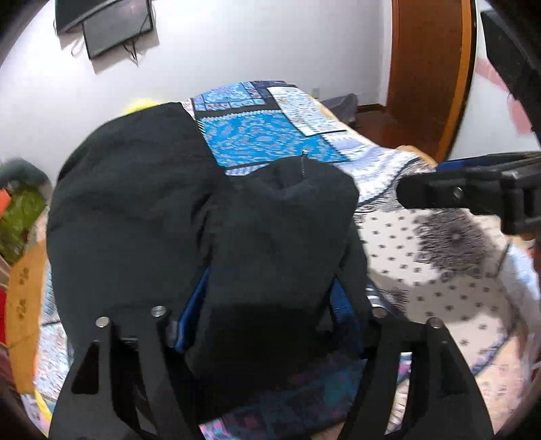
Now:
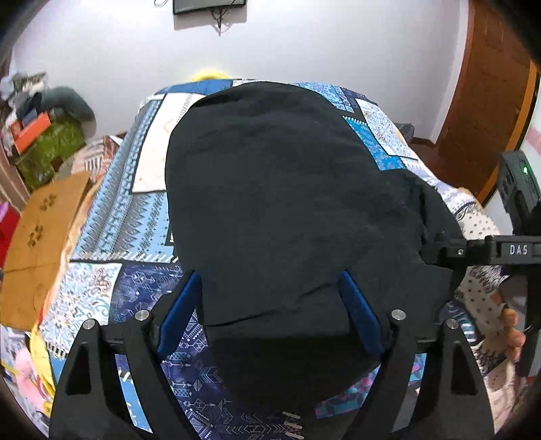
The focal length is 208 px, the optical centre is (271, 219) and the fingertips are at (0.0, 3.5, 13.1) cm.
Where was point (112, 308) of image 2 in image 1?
[68, 357]
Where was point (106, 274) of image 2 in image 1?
[61, 331]
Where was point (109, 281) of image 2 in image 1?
[63, 337]
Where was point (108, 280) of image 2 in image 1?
[63, 336]
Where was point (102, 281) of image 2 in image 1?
[60, 338]
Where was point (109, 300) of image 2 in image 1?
[65, 351]
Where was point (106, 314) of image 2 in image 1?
[66, 362]
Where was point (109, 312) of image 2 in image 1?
[67, 360]
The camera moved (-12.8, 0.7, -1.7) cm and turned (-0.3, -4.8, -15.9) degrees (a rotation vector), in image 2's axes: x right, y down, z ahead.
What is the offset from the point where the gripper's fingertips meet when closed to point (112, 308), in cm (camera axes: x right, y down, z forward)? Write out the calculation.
Match in image 1: (68, 357)
Lens distortion: too large to triangulate
Estimated depth ≈ 16.6 cm
Right of the camera ≈ -17.9 cm
Down from the camera ≈ 10.0 cm
Offset = (right, down, depth) - fingertips = (-17.9, 10.0, 16.6) - (0.0, 3.5, 13.1) = (-17.9, 6.5, 3.5) cm
Between the fingers? no
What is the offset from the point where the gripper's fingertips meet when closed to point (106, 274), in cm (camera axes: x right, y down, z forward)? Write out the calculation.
Match in image 1: (61, 331)
Lens distortion: too large to triangulate
Estimated depth ≈ 19.1 cm
Right of the camera ≈ -20.5 cm
Down from the camera ≈ 6.8 cm
Offset = (right, down, depth) - fingertips = (-20.5, 6.8, 19.1) - (0.0, 3.5, 13.1) = (-20.5, 3.3, 6.0) cm
Between the fingers? no
